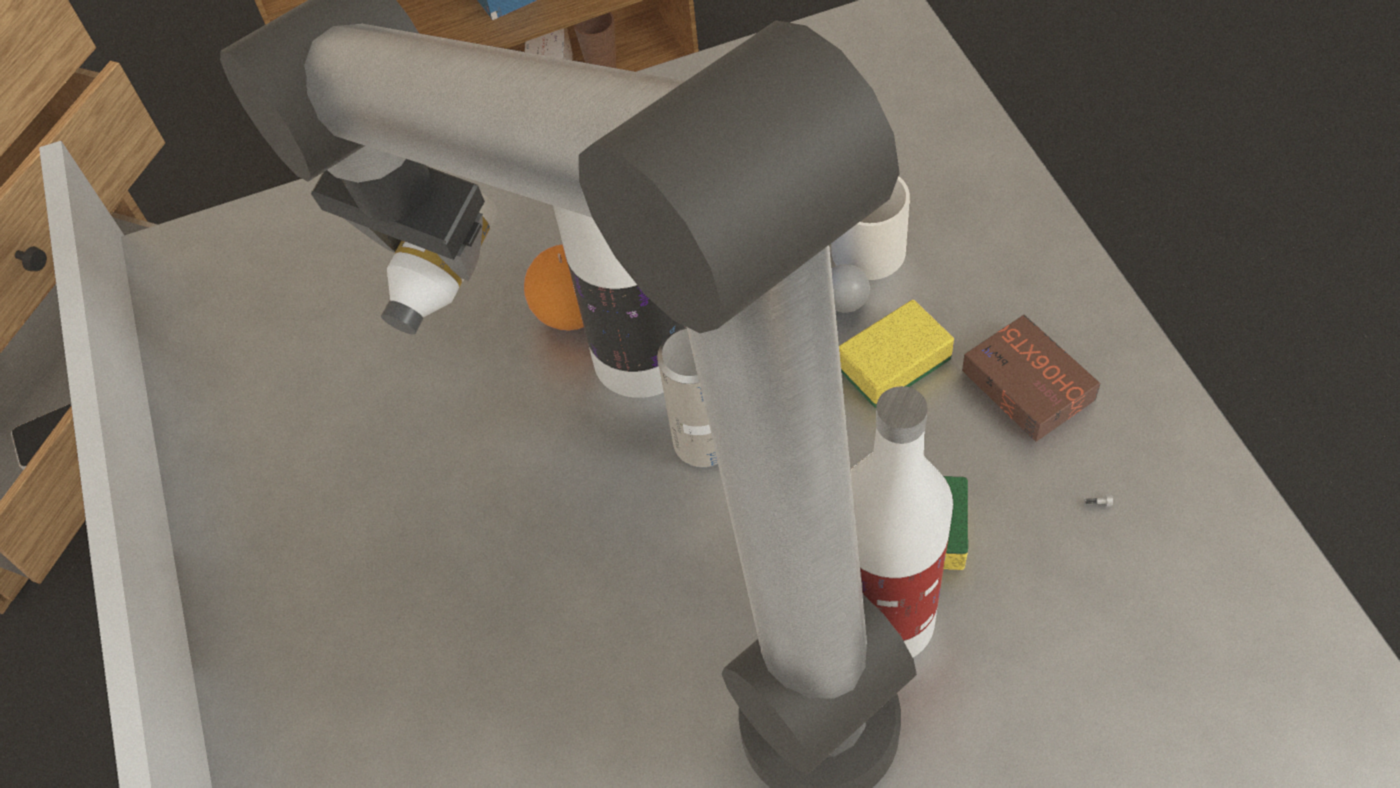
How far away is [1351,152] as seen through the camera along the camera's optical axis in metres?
2.08

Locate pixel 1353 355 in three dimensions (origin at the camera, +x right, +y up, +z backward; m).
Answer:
(0.903, 0.053, -1.878)

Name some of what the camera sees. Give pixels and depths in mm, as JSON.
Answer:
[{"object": "box", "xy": [1030, 377], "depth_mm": 1134}, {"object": "bottle", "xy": [902, 519], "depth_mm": 864}]

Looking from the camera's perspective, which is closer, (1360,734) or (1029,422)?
(1360,734)

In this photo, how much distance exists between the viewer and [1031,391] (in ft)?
3.69

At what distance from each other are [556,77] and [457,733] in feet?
1.93

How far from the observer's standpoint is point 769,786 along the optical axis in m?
0.98

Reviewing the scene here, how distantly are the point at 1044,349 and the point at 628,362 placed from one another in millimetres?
351

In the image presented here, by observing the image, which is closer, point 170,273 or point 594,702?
point 594,702

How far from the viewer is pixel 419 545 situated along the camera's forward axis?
3.684ft

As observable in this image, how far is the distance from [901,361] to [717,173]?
660 millimetres

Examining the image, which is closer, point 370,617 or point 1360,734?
point 1360,734

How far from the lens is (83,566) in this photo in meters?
1.85

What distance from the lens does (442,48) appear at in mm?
701

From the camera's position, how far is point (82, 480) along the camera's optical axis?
1037mm

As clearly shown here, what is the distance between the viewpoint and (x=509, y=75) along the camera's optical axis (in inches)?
25.25

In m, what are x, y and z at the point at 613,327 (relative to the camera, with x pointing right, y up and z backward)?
(-0.070, 0.054, -1.102)

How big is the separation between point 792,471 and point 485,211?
1.624ft
